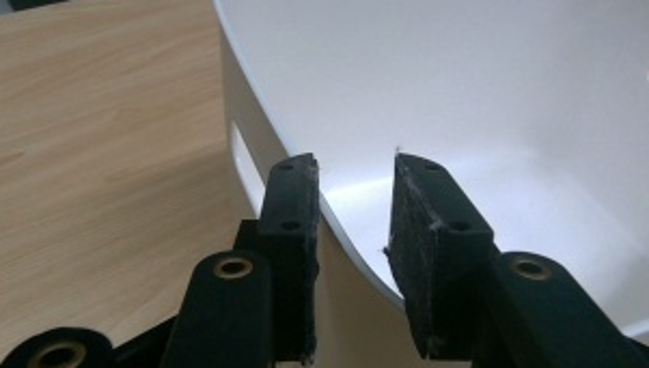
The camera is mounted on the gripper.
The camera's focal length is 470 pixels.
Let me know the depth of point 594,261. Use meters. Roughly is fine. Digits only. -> 0.28
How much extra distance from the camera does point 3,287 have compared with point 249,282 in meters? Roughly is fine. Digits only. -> 0.17
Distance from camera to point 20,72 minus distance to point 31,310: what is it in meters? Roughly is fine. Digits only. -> 0.13
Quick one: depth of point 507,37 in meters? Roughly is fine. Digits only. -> 0.28
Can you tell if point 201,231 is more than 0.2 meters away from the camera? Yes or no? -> yes
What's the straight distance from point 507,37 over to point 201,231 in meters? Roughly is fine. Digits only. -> 0.22
